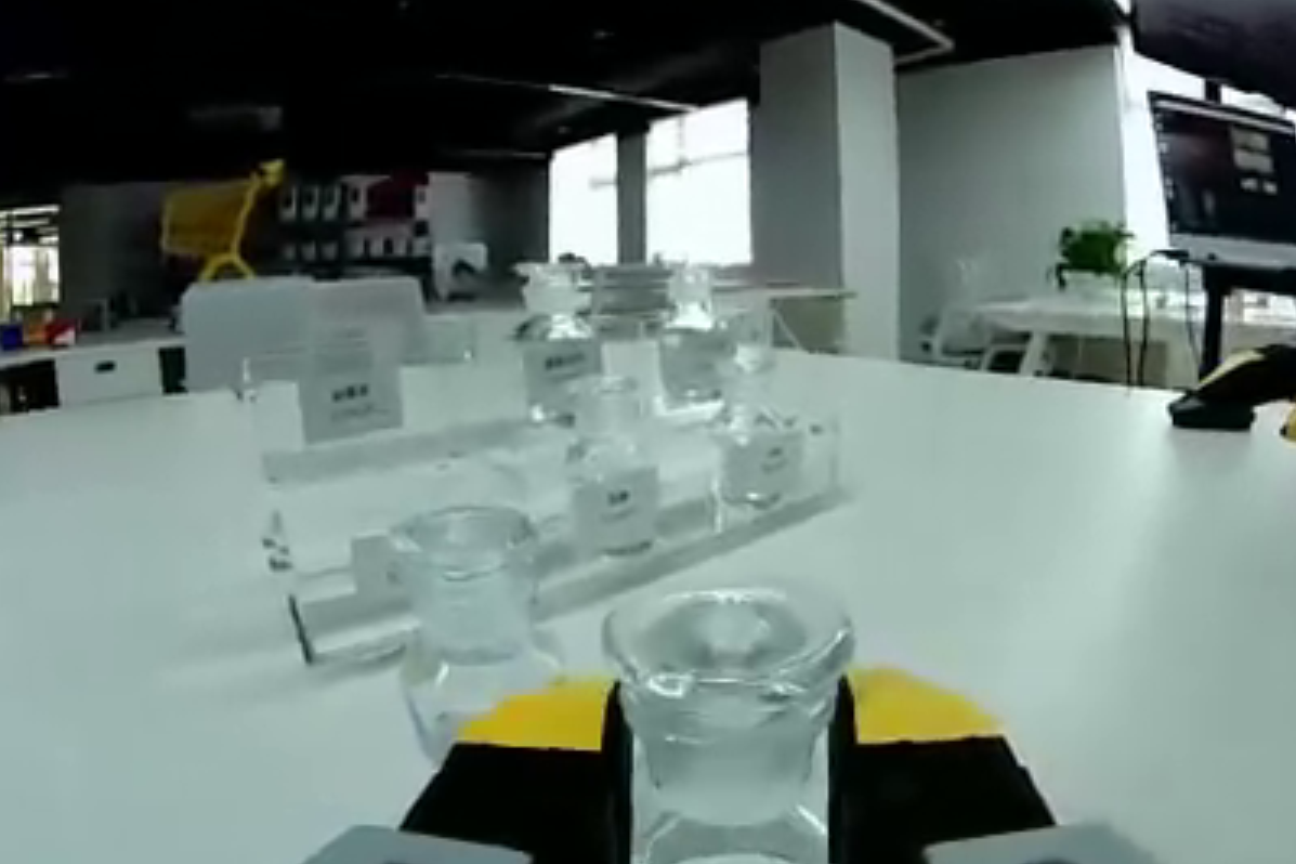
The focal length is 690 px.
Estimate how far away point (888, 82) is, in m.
4.418
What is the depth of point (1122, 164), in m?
4.083
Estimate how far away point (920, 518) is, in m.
0.401
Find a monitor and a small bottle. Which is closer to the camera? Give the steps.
Monitor: pixel (1229, 160), depth: about 81.7 cm
Small bottle: pixel (615, 485), depth: about 33.1 cm
Comparison: 33.1 < 81.7
Answer: small bottle
